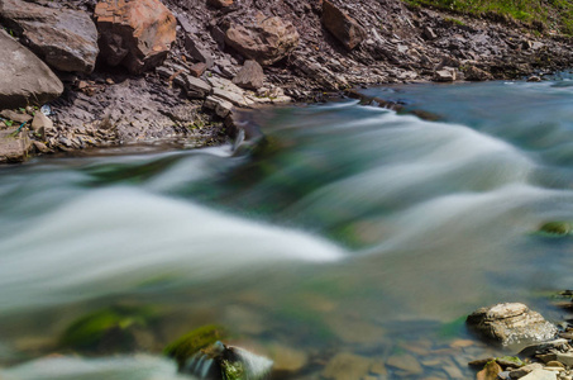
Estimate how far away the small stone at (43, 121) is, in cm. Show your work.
Endpoints: (31, 123), (53, 123)
True span ≈ 33.2 cm
Apparent span = 53 - 31 = 22 px
Focal length ≈ 460 px
Distance = focal length · true span / apparent span = 460 · 33.2 / 22 = 694.2 cm
